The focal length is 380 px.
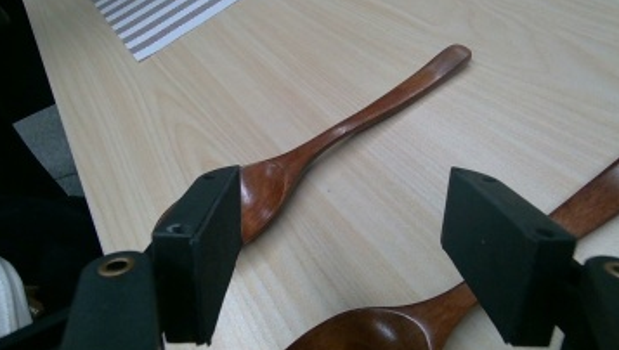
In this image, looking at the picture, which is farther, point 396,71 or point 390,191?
point 396,71

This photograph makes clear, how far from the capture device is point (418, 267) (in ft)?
0.495

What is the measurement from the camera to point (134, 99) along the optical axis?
10.37 inches

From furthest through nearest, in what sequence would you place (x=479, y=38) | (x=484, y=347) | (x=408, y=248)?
(x=479, y=38) > (x=408, y=248) > (x=484, y=347)

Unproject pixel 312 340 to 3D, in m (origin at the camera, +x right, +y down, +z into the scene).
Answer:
(0.001, 0.060, 0.137)

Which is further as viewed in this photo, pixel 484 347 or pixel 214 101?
pixel 214 101

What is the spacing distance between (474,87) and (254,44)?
5.93 inches

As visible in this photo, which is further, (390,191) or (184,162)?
(184,162)

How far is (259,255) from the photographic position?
172 millimetres

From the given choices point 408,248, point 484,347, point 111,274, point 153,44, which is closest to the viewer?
point 111,274

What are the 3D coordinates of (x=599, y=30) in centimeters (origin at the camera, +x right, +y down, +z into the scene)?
(15.0, -7.5, 19.3)

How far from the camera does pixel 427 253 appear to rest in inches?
6.02

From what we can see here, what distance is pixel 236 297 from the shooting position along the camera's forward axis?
16.4 centimetres

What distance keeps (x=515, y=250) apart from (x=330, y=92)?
16.0cm

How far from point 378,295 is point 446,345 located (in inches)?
1.14

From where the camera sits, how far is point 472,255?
0.291 ft

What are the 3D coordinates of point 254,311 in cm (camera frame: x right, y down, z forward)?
(-2.3, 5.7, 15.9)

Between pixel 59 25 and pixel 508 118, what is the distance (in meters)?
0.412

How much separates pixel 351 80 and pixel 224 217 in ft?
0.504

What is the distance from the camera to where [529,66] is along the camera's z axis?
191mm

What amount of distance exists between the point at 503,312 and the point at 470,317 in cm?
6.7

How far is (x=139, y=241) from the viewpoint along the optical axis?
19.3 cm

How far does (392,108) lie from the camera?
0.634ft
